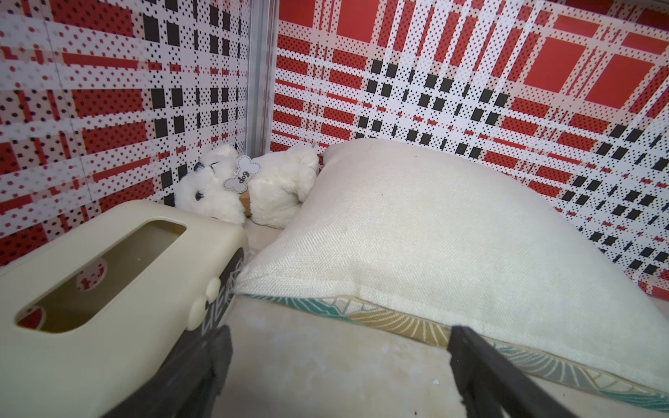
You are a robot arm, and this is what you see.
### Which of the white plush dog near 253,184 and the cream cushion near 435,235 is at the greater distance from the camera?
the white plush dog

### Camera-to-surface at 360,214 range? Give it in cm. A rough figure will do.
20 centimeters

### I'm trying to figure out if the surface at 376,350 or the surface at 510,273 is closer to the camera. Which?
the surface at 510,273

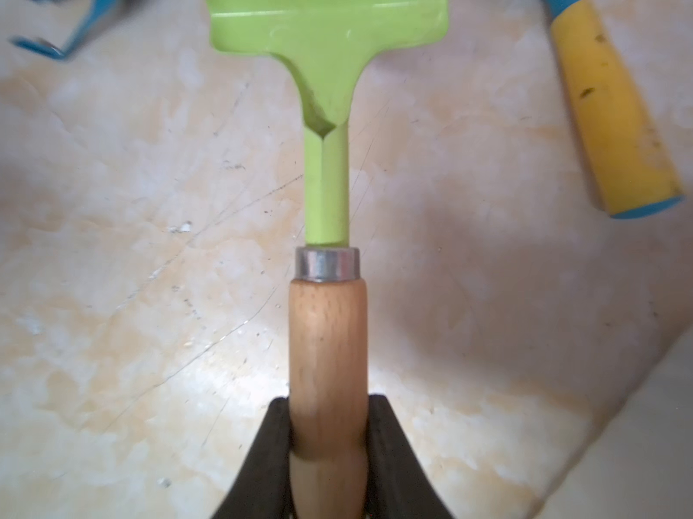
### Which of the surface at 655,175 and the rake near 326,188 is at the greater distance from the camera?
the surface at 655,175

### Camera-to-surface at 631,131 range? Give it in cm. A rough figure will do.
14 centimeters

### I'm trying to figure out if the surface at 103,469 or the surface at 382,436 is closer to the camera. Which?
the surface at 382,436

